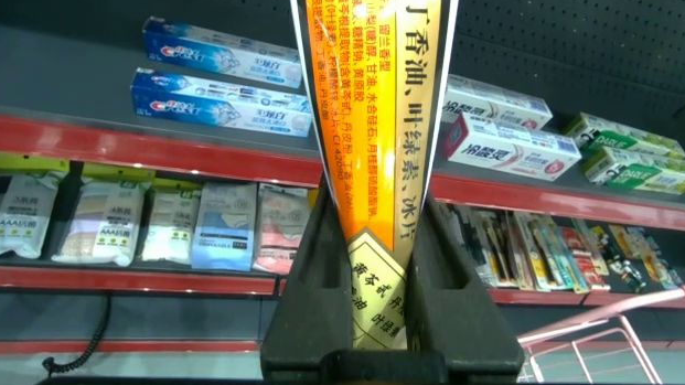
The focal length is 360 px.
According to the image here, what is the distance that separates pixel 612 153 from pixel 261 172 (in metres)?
0.536

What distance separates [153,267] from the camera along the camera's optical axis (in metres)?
0.712

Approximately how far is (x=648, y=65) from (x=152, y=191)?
1091 mm

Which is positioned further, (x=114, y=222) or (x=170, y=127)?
(x=114, y=222)

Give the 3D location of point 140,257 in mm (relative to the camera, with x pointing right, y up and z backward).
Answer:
(-397, -129, -713)

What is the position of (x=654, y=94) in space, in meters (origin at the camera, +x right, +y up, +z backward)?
(0.707, 0.223, -0.829)

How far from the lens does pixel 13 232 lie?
0.650 m

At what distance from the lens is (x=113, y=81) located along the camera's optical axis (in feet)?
1.404

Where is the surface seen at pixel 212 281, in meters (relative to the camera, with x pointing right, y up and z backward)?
(-0.266, -0.184, -0.743)

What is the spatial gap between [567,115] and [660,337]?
1271 mm

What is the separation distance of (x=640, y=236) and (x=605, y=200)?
2.961ft

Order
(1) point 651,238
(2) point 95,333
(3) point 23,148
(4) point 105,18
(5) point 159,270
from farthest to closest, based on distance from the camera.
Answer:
(1) point 651,238 → (2) point 95,333 → (5) point 159,270 → (4) point 105,18 → (3) point 23,148

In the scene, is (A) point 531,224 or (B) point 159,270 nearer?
(B) point 159,270

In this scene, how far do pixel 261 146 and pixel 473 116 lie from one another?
28.6 centimetres

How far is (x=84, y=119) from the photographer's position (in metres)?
0.386

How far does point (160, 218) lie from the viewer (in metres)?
0.754

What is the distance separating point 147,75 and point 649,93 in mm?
1005

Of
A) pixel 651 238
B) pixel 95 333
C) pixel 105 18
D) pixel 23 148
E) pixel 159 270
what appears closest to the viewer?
pixel 23 148

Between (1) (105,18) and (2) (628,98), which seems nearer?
(1) (105,18)

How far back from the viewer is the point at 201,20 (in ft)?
1.790

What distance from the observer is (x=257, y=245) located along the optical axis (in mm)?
766

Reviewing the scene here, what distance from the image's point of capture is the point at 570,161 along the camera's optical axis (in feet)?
1.735

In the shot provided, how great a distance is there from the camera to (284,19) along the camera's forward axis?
1.980 ft
